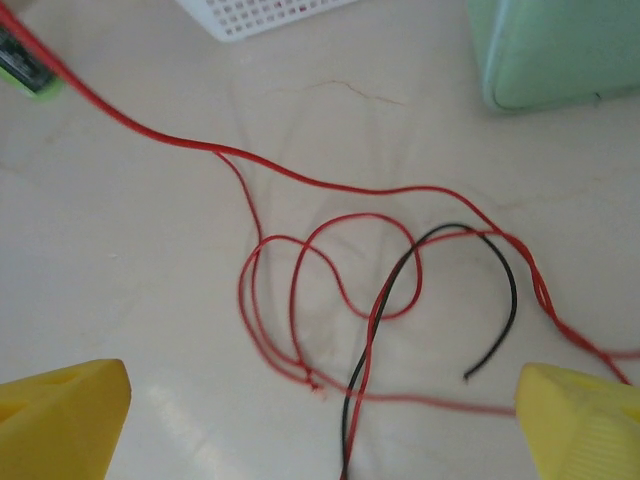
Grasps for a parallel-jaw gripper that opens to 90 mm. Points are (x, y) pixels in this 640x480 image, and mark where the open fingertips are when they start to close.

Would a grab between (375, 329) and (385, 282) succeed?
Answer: No

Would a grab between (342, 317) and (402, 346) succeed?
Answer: Yes

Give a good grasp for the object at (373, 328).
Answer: [[356, 306], [399, 320]]

